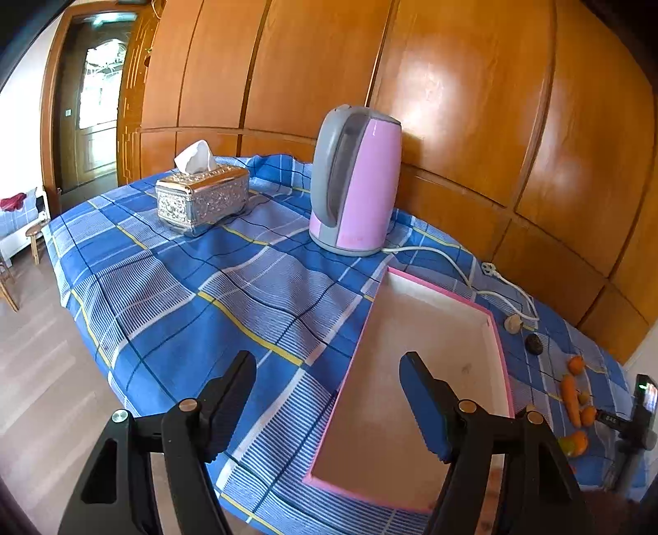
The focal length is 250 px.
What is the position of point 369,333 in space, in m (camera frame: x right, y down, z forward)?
(0.050, 0.053, 0.285)

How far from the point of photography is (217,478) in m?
0.144

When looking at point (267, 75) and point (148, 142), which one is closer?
point (267, 75)

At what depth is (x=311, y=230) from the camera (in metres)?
0.447

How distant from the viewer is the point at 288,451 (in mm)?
168

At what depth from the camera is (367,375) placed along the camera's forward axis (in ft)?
0.781

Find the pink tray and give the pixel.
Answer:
(432, 326)

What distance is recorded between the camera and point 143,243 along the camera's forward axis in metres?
0.356

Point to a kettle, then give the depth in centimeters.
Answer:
(356,181), 35.3 centimeters

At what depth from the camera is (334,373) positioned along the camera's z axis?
0.236m

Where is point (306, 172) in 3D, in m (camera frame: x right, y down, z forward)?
(-0.052, -0.303, 0.618)

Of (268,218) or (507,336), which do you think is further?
(268,218)

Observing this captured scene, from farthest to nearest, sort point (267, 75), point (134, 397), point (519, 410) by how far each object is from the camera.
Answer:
point (267, 75) > point (519, 410) > point (134, 397)

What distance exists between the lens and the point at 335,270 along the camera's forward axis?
0.383 meters

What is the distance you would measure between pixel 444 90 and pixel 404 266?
0.412m

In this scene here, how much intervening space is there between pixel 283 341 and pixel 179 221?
313 mm

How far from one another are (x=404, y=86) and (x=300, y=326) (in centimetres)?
55.2

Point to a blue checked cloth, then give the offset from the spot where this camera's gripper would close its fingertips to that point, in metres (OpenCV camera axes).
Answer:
(173,313), offset (-0.179, -0.004, 0.124)

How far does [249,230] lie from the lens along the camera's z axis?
448mm

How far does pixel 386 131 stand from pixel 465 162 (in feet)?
0.843
